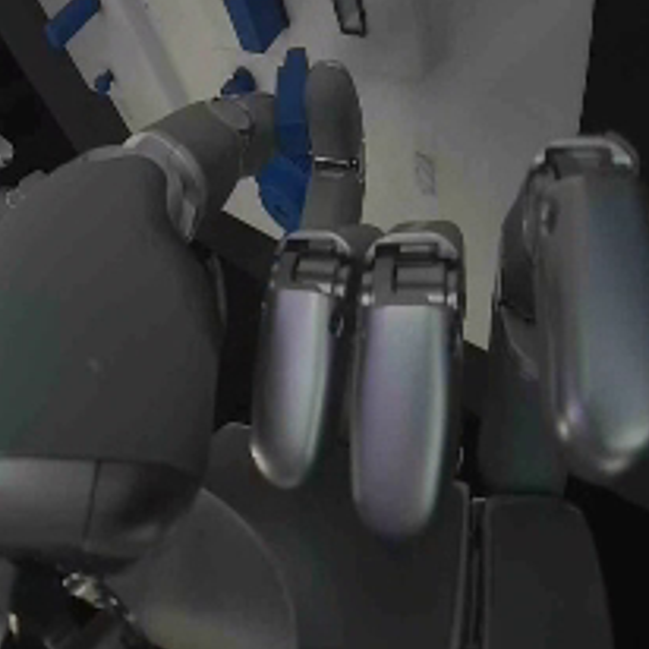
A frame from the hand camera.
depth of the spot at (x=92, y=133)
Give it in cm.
48.7 cm
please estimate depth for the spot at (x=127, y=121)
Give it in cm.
34.3 cm
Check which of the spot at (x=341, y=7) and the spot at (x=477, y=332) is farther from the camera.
the spot at (x=477, y=332)
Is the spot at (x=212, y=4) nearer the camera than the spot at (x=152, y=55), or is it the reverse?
the spot at (x=212, y=4)
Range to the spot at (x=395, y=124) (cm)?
16.2 cm
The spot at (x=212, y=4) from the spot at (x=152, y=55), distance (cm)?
8.6 cm
